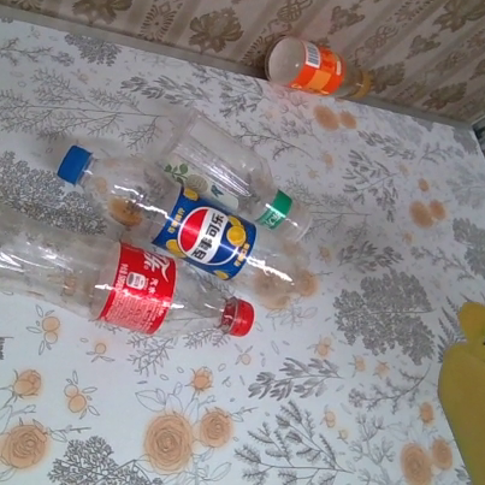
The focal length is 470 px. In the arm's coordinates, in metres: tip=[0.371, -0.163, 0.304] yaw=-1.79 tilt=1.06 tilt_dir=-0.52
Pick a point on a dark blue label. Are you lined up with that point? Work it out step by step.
Dark blue label: at (212, 238)
Spot straight below the gripper: (12, 441)
Error right in the picture ≈ 0.123 m
Error up in the picture ≈ 0.149 m
Picture right, in the arm's axes = (cos(yaw), sin(yaw)) = (cos(-1.79), sin(-1.79)) = (-0.217, -0.976)
Picture up, in the arm's axes = (-sin(yaw), cos(yaw)) = (0.976, -0.217)
Move = error right · picture right + error up · picture up = 0.123 · (-0.217, -0.976) + 0.149 · (0.976, -0.217) = (0.119, -0.152) m
Goal = tip + move = (0.371, -0.163) + (0.119, -0.152) = (0.490, -0.315) m
Distance to move = √(0.119² + (-0.152)²) = 0.193 m
Lined up (within 0.02 m)? 0.193 ≥ 0.02, so no
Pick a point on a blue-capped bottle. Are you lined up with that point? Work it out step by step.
Blue-capped bottle: at (164, 213)
Spot straight below the gripper: (12, 441)
Error right in the picture ≈ 0.082 m
Error up in the picture ≈ 0.166 m
Picture right, in the arm's axes = (cos(yaw), sin(yaw)) = (cos(-1.79), sin(-1.79)) = (-0.217, -0.976)
Picture up, in the arm's axes = (-sin(yaw), cos(yaw)) = (0.976, -0.217)
Move = error right · picture right + error up · picture up = 0.082 · (-0.217, -0.976) + 0.166 · (0.976, -0.217) = (0.144, -0.116) m
Goal = tip + move = (0.371, -0.163) + (0.144, -0.116) = (0.515, -0.279) m
Distance to move = √(0.144² + (-0.116)²) = 0.185 m
Lined up (within 0.02 m)? 0.185 ≥ 0.02, so no
